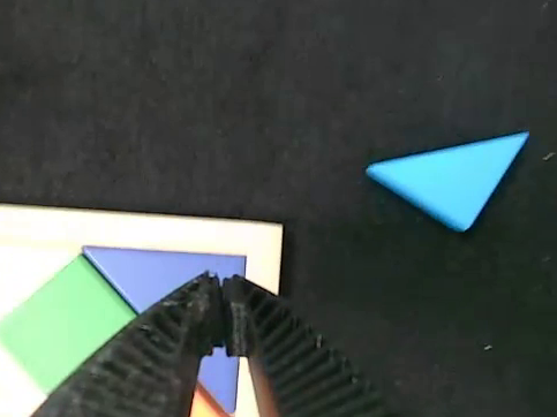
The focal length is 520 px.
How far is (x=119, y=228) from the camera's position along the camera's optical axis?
156mm

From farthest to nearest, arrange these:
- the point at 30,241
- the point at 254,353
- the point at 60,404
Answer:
the point at 30,241 → the point at 254,353 → the point at 60,404

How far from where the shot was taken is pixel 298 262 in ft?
0.539

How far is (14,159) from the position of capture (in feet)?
0.534

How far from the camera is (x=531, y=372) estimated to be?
16.6 cm

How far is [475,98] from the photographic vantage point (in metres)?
0.164

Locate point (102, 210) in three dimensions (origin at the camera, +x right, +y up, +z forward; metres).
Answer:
(-0.056, -0.001, 0.164)

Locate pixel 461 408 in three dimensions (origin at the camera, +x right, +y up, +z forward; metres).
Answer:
(0.058, -0.063, 0.166)

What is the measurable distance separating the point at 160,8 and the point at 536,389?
16.7 centimetres

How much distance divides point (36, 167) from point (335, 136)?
9.4cm

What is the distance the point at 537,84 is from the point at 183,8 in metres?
0.111

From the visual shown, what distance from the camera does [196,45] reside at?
16.3cm

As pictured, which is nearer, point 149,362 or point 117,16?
point 149,362

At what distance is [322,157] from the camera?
0.164m

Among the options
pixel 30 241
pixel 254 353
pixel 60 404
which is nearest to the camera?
pixel 60 404

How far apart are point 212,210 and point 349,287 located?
0.049m

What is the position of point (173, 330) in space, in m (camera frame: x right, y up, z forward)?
(-0.022, -0.025, 0.107)

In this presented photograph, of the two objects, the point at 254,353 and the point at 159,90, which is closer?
the point at 254,353

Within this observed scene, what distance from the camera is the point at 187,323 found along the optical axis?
10.9 centimetres

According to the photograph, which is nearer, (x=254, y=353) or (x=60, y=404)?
(x=60, y=404)

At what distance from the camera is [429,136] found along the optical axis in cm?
16.4

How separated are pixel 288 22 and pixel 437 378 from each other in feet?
0.395
